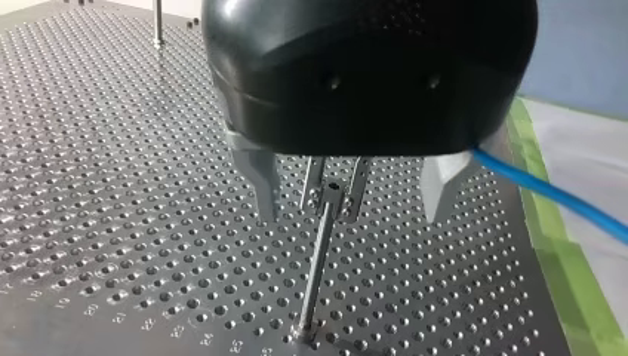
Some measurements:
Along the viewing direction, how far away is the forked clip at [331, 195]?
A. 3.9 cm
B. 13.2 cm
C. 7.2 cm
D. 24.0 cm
D
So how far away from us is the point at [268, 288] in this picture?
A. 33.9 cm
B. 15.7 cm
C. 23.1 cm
A
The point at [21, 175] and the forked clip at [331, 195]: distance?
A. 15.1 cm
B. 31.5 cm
B
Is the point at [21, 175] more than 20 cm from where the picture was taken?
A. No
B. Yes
B
